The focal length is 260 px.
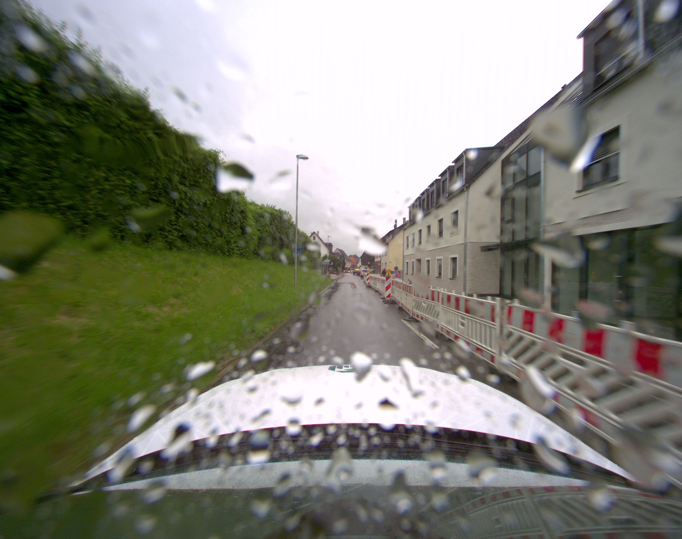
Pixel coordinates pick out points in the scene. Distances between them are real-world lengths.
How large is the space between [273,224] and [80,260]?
46.8 ft

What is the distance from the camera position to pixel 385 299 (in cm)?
1218

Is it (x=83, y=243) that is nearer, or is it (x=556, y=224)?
(x=83, y=243)

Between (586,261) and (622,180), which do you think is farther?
(586,261)

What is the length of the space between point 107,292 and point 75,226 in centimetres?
301

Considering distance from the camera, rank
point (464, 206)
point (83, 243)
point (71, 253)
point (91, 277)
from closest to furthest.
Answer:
1. point (91, 277)
2. point (71, 253)
3. point (83, 243)
4. point (464, 206)

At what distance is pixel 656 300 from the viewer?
8125mm

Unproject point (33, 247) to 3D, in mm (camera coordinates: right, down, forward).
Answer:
(-5135, -335, 4190)

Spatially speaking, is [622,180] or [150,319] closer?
[150,319]

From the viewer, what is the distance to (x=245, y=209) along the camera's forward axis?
1369 cm

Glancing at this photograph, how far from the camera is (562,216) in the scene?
7.91m

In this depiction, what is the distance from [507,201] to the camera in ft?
45.9

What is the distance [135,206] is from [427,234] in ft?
63.9

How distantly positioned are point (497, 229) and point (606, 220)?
7.65 meters

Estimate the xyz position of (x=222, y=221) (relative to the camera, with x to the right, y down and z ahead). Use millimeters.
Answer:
(-5655, -2099, 11736)

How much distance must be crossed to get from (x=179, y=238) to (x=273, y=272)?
608 cm

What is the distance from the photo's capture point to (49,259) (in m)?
4.12

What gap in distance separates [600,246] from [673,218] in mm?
3620

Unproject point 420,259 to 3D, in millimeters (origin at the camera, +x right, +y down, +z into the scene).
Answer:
(7306, -826, 24956)

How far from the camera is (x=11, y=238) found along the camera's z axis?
419 centimetres

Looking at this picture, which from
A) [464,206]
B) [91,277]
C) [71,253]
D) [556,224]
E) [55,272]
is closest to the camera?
[55,272]

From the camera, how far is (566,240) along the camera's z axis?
27.5 ft

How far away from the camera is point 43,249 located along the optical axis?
431 cm
